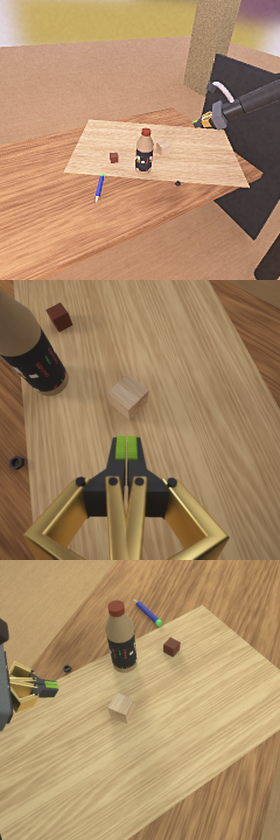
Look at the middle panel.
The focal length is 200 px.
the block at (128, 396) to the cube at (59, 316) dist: 18.8 cm
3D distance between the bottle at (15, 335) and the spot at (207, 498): 28.4 cm
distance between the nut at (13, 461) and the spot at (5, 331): 16.9 cm
